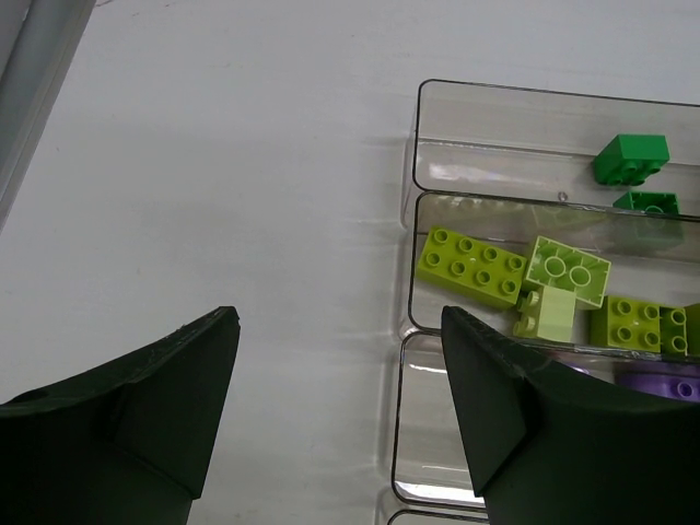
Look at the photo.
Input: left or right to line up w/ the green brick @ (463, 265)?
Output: Right.
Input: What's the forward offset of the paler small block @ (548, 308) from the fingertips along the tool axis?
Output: 2.0 in.
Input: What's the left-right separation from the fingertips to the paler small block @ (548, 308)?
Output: 4.6 in to the right.
